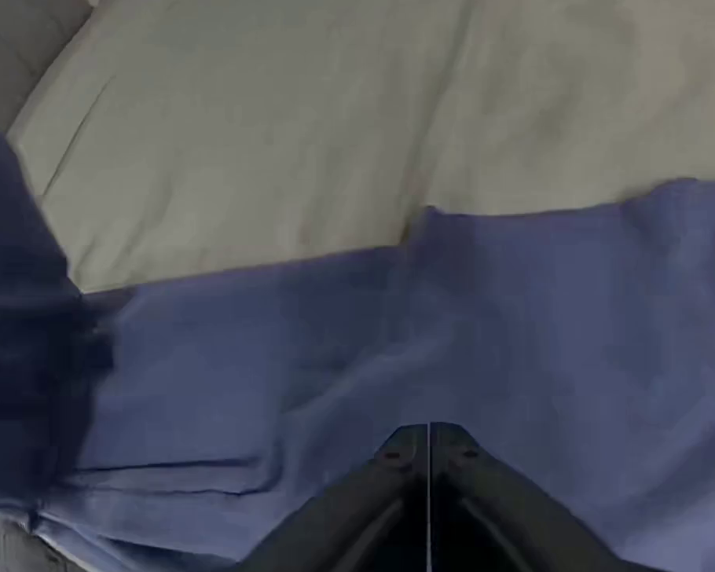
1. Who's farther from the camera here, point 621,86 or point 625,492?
point 621,86
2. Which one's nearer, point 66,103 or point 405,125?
point 405,125
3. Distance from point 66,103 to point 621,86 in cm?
75.8
